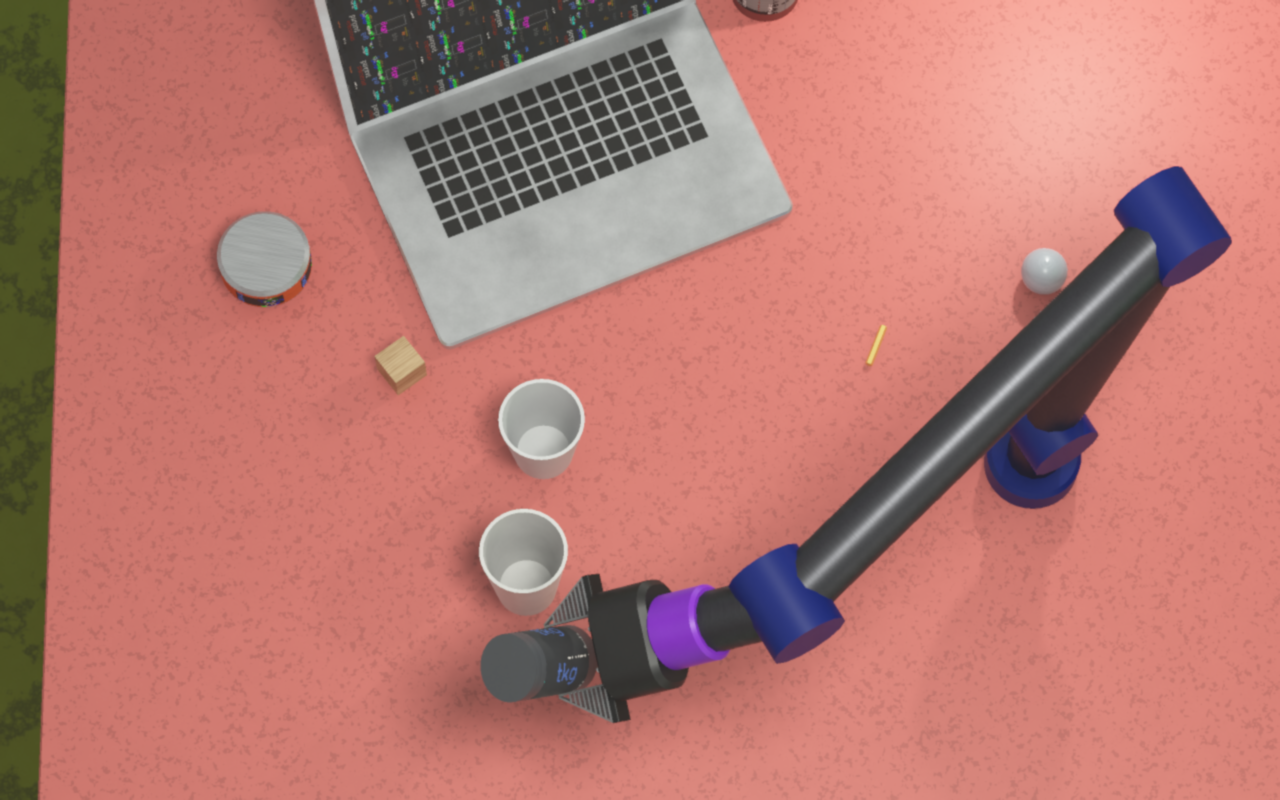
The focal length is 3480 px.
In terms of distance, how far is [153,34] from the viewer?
3303 millimetres

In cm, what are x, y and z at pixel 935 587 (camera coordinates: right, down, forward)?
(26.5, 16.8, 311.6)

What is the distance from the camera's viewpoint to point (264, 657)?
10.139 ft

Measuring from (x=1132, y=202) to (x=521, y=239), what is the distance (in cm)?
70.6

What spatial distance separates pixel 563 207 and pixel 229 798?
24.78 inches

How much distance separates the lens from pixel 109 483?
3146 millimetres

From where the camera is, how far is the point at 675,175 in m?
3.242

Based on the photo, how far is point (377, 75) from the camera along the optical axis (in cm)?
320.4

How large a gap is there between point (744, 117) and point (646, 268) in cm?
17.9

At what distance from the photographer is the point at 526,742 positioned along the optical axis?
3.065m

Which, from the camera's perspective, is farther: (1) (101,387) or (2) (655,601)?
(1) (101,387)

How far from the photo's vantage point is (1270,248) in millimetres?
3233

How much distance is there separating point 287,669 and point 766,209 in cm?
61.6

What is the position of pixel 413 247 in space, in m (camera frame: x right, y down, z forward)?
(-0.209, -0.141, 3.215)

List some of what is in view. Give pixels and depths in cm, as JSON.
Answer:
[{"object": "can", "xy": [264, 259], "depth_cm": 318.6}, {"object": "cup", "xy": [542, 426], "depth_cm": 316.3}]

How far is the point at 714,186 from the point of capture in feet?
10.625

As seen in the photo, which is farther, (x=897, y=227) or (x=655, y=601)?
(x=897, y=227)
